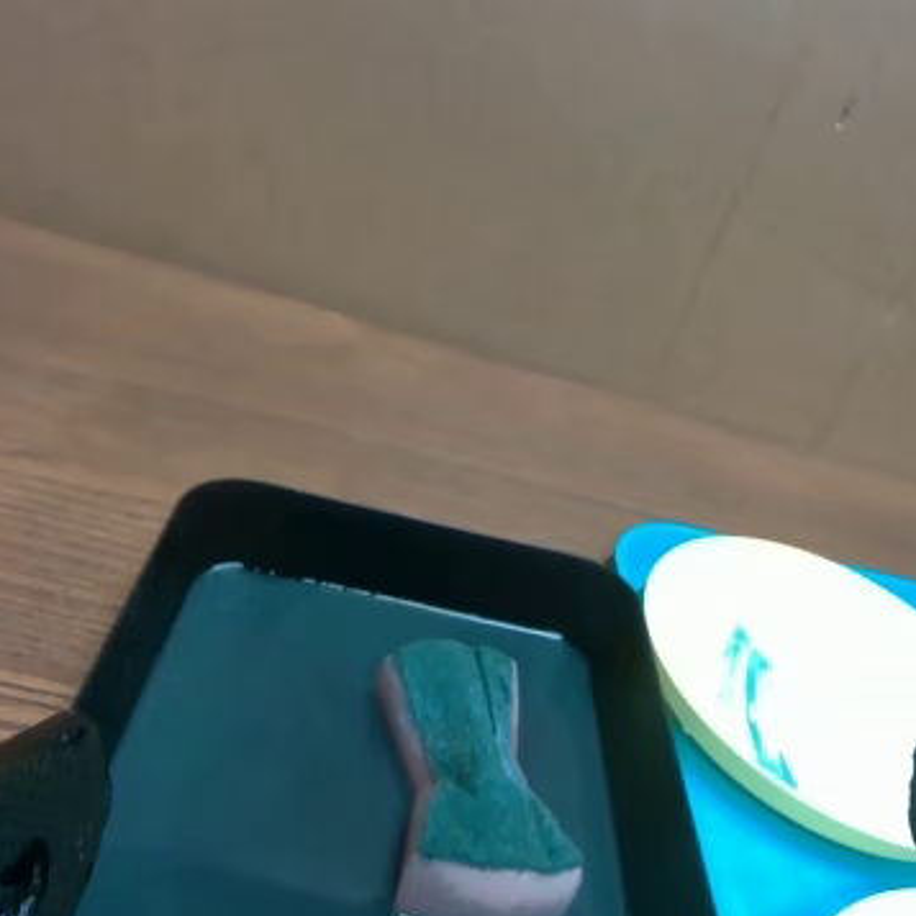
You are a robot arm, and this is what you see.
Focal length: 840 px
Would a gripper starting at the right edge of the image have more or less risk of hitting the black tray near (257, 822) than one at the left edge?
less

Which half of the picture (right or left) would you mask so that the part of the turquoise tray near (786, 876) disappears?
right

